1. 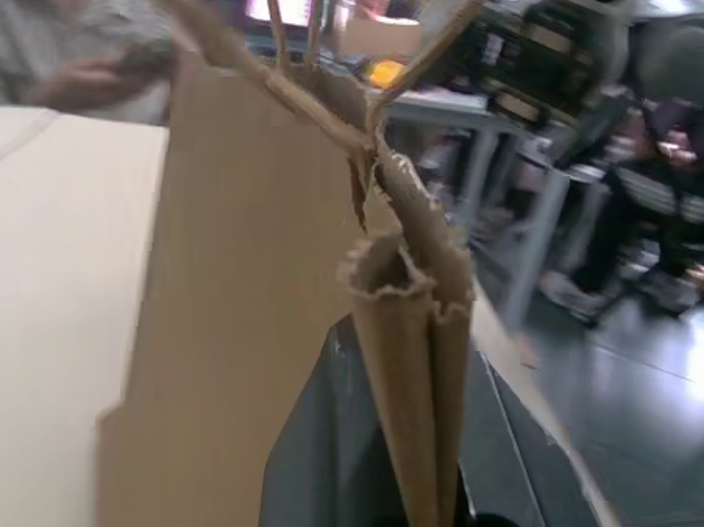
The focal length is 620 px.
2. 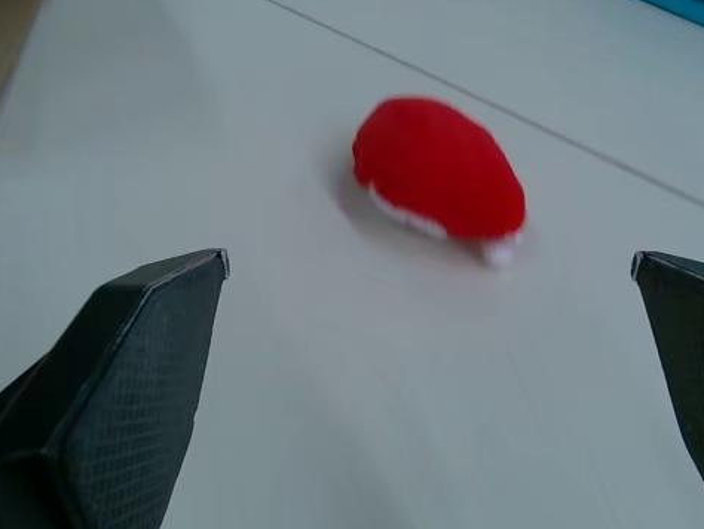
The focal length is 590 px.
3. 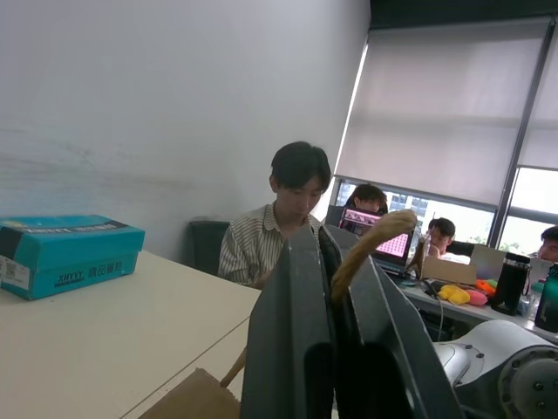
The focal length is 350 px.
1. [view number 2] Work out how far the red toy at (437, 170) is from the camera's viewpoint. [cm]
20 centimeters
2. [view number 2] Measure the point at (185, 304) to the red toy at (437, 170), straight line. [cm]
13 centimeters
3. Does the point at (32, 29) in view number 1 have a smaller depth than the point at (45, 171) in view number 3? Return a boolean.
false
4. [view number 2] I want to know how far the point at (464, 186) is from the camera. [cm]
20 centimeters
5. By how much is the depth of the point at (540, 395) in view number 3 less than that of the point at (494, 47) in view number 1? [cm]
9 centimeters
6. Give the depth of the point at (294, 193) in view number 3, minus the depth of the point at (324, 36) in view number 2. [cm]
77 centimeters
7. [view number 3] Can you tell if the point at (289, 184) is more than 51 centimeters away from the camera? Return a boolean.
true
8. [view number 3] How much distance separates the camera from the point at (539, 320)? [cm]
108 centimeters
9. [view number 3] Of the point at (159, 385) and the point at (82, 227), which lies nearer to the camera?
the point at (159, 385)
